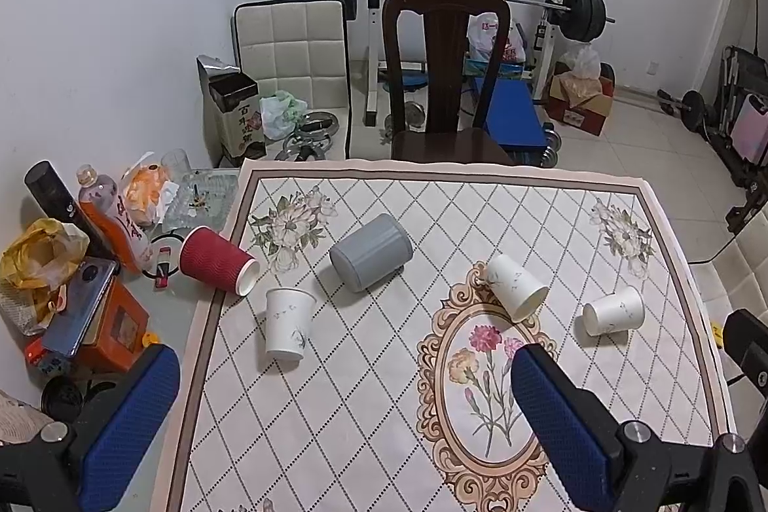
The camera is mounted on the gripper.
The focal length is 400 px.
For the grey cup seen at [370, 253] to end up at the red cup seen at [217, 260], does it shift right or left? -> left
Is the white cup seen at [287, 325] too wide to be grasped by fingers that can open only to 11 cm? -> No
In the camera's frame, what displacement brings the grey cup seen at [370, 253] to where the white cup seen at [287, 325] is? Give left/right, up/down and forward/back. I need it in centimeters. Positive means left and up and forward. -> 11.3, -9.3, -5.0
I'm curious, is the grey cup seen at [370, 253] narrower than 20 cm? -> Yes
